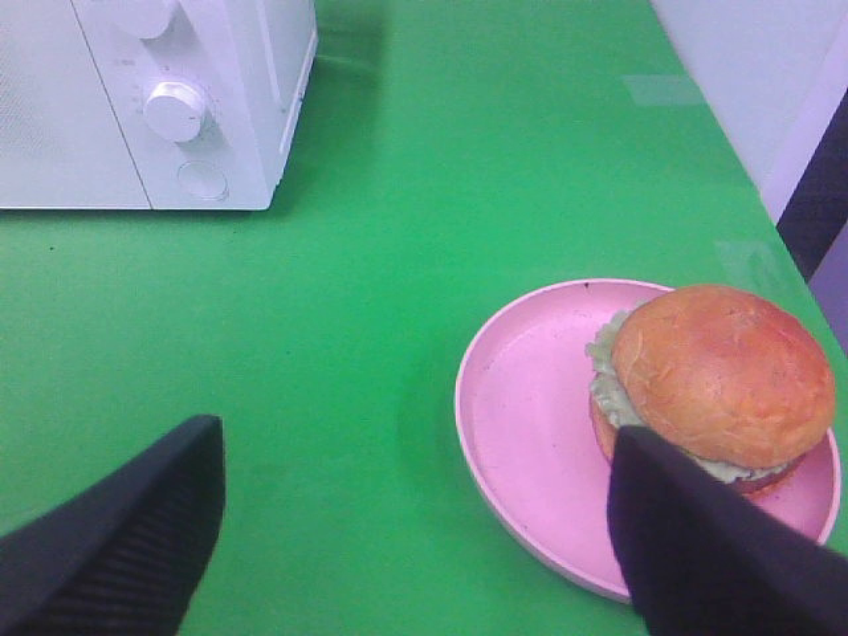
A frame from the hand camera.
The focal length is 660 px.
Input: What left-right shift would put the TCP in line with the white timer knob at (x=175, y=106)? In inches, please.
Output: Close to 6.1in to the left.
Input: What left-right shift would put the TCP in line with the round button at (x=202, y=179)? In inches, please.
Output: Close to 6.2in to the left.
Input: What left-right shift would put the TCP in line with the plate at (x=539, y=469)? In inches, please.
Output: Close to 2.8in to the right.
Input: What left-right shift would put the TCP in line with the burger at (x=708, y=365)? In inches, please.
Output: Close to 5.6in to the right.
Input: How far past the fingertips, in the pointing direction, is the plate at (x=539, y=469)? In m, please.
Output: 0.221m ahead.
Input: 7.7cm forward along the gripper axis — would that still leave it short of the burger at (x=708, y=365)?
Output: Yes.
